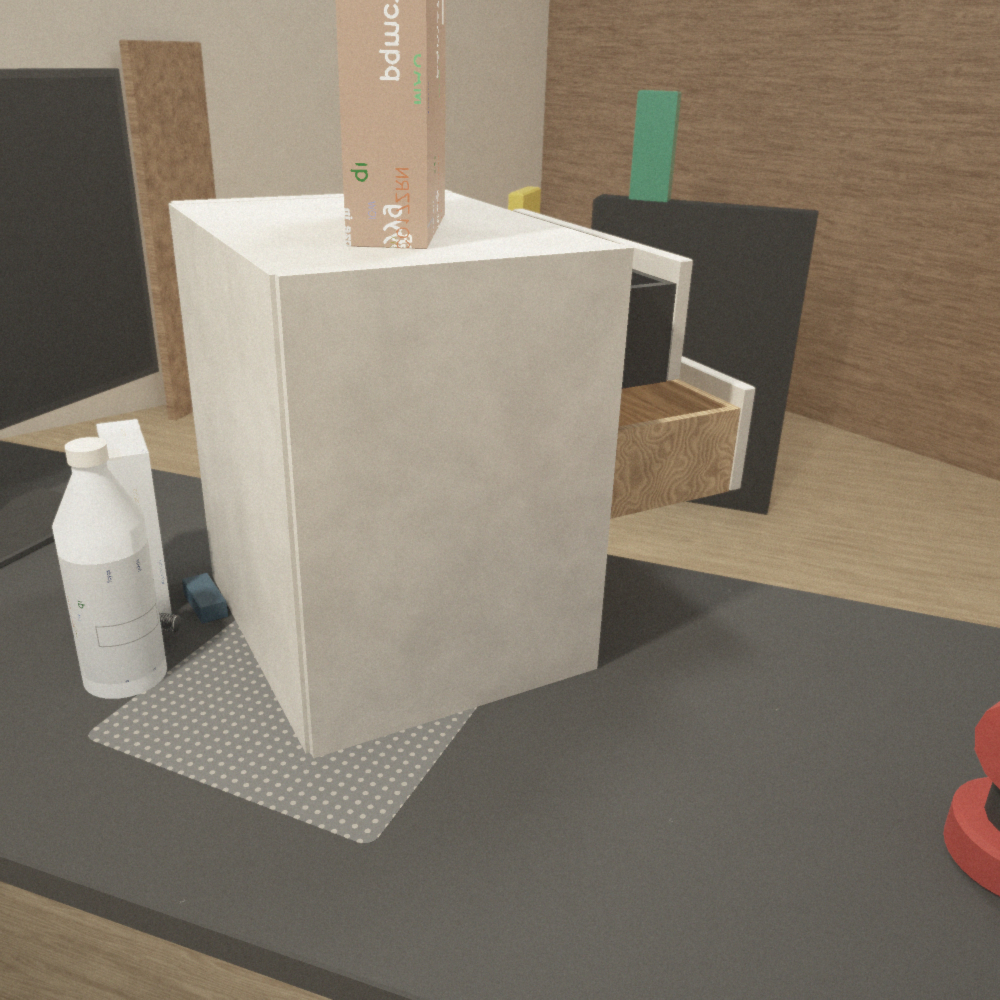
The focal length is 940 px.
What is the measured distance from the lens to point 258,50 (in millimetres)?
3447

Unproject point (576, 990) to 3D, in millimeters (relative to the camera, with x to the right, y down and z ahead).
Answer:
(45, 292, 562)

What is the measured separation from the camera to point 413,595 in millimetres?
721

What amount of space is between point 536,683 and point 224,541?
1.048ft

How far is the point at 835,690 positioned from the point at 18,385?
0.91 m

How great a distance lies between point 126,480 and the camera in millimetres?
842

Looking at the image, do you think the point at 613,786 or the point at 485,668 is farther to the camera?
the point at 485,668

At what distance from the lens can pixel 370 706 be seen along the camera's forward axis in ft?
2.44

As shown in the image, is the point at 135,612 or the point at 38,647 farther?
the point at 38,647

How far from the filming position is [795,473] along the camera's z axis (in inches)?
127.98

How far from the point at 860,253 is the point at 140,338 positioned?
2906mm

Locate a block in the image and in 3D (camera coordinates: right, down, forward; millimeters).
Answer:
(205, 598), at (-283, 95, 907)

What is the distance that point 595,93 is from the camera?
163.13 inches

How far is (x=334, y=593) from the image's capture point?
686 mm

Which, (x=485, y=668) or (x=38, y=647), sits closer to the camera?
(x=485, y=668)

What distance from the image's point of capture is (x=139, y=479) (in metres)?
0.85

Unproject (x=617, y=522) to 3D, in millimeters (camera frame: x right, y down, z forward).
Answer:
(357, 68, 2874)

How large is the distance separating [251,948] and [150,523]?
415 mm
